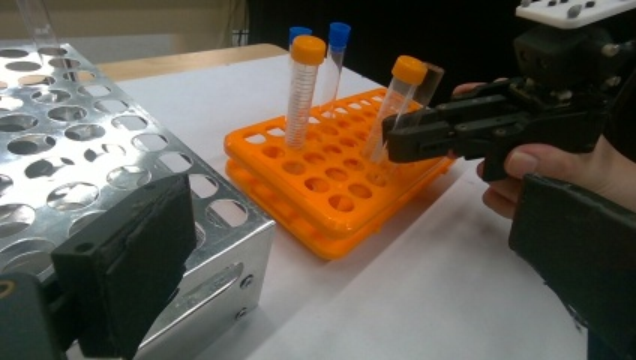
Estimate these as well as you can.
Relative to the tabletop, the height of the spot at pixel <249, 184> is 2.1 cm.
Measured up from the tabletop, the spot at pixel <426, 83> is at 12.2 cm.
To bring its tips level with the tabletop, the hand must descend 12.0 cm.
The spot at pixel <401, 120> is 9.7 cm above the tabletop.
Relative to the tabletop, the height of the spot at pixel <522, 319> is 0.0 cm.
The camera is 18.6 cm above the tabletop.
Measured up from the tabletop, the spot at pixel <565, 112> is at 13.2 cm.
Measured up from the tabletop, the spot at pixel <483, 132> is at 11.0 cm.
